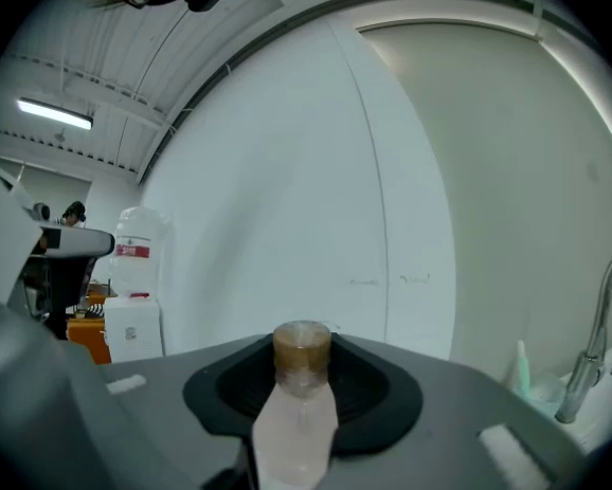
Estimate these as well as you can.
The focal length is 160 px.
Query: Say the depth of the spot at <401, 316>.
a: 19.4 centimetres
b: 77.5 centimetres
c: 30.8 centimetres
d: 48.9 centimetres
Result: a: 19.4 centimetres
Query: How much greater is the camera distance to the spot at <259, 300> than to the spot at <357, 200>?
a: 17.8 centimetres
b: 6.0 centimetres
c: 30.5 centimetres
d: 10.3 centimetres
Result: b: 6.0 centimetres
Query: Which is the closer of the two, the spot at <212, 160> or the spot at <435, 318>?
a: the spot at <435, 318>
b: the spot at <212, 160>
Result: a: the spot at <435, 318>
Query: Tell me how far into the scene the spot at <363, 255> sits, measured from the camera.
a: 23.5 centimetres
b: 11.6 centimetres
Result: a: 23.5 centimetres
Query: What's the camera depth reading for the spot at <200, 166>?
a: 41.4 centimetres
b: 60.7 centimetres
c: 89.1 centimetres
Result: b: 60.7 centimetres
